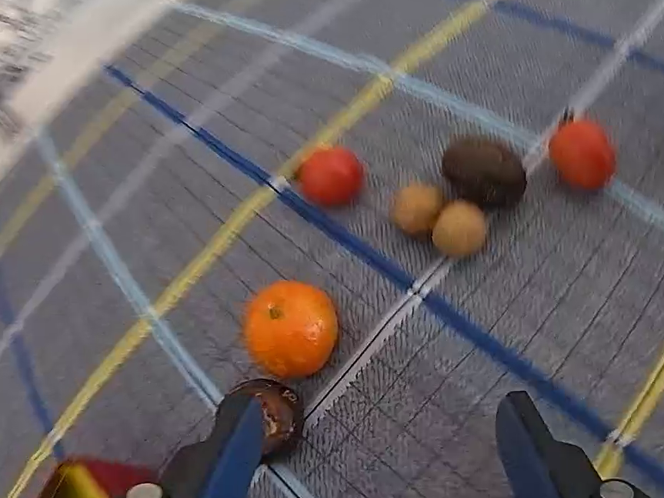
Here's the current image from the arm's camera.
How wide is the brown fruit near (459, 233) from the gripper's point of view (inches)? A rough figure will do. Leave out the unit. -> 1
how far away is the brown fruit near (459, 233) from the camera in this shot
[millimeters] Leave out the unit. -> 201
